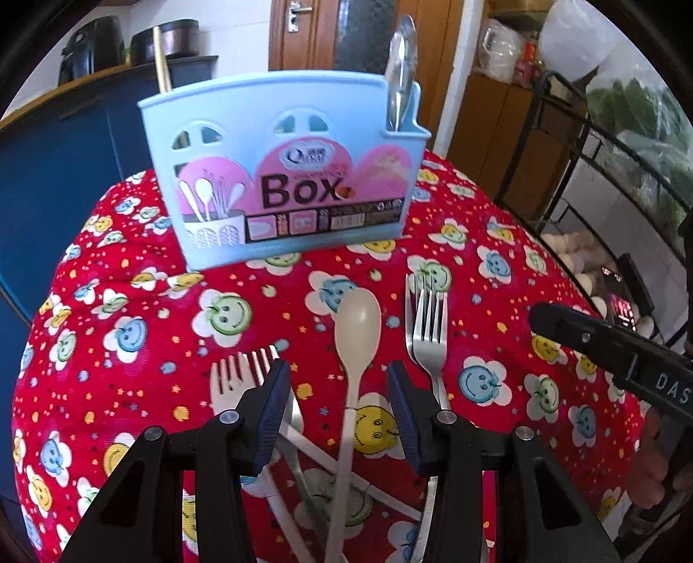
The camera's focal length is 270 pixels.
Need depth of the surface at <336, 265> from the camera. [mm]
188 mm
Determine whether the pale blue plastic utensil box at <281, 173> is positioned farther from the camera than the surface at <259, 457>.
yes
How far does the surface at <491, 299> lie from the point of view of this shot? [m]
0.189 m
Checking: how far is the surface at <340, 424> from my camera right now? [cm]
12.7 cm
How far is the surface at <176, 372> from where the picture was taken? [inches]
5.3 in
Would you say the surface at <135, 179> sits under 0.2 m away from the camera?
no
